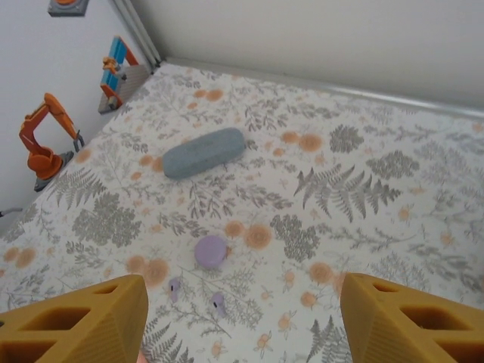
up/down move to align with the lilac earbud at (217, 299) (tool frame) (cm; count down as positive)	26.2
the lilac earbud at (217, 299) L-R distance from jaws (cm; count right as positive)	-3.6
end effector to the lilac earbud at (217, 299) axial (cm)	23.3
